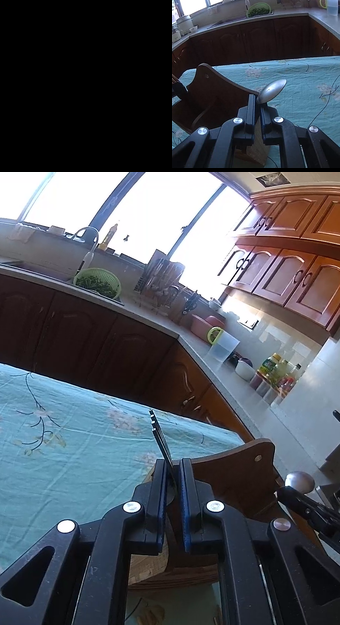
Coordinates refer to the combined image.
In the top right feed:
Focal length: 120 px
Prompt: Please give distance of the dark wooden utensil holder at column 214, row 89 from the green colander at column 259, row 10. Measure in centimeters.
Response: 132.7cm

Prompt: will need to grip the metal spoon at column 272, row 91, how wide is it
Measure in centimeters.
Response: 1.3cm

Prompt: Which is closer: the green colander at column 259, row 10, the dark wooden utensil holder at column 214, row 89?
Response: the dark wooden utensil holder

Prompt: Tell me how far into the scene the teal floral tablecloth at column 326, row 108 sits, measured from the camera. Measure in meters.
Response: 0.225m

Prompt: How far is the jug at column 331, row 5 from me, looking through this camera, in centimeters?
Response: 70.9cm

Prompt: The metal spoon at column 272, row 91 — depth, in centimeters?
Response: 9.8cm

